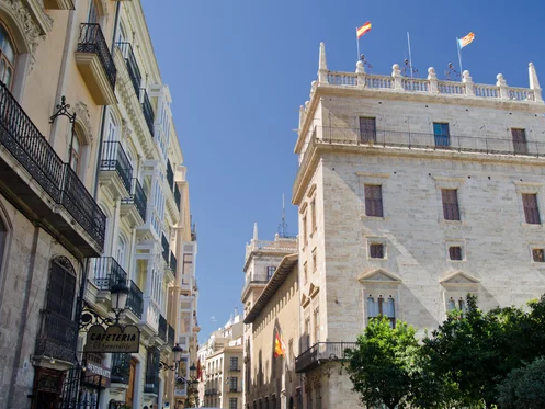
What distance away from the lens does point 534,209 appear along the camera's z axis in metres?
31.7

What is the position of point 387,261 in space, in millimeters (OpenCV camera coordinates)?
(5723, 2833, 29552)

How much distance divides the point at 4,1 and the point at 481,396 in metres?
15.9

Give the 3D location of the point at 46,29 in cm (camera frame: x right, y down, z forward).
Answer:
(-405, -315, 1085)

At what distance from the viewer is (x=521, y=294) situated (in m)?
29.7

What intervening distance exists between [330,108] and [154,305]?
15516 millimetres

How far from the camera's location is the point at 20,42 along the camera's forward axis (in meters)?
10.0

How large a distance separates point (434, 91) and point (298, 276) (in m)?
13.9

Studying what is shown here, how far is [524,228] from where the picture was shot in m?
31.0

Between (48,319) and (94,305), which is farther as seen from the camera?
(94,305)

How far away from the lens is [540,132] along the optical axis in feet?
109

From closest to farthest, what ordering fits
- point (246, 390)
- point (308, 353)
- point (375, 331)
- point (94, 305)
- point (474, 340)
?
point (94, 305) → point (474, 340) → point (375, 331) → point (308, 353) → point (246, 390)

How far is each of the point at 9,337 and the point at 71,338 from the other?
2502 mm

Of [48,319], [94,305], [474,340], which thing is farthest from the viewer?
[474,340]

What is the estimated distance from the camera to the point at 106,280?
15.1 metres

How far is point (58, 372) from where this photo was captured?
11148 mm

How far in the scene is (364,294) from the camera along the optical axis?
28.7 metres

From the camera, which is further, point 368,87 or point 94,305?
point 368,87

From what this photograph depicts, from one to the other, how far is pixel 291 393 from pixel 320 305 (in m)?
11.1

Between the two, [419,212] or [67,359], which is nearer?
[67,359]

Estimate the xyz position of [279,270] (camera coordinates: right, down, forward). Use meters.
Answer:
(0.47, 4.61, 41.88)

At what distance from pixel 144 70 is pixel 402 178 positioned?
15209 millimetres

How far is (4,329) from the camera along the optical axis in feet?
29.6
